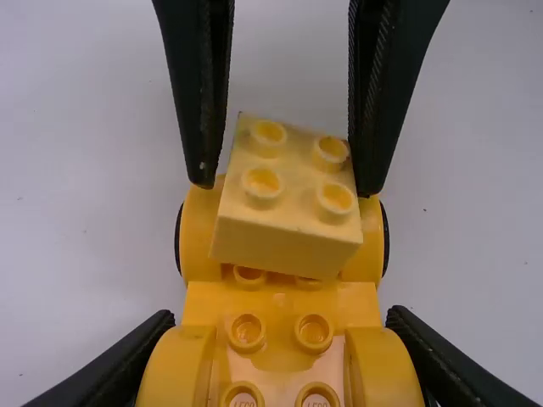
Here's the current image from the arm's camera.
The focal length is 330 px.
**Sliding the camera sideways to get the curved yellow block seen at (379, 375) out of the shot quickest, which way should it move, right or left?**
left

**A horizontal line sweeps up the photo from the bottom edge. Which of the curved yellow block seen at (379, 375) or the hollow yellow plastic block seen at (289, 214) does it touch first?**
the curved yellow block

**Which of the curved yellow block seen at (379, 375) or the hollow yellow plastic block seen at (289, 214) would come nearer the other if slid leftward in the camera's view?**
the curved yellow block

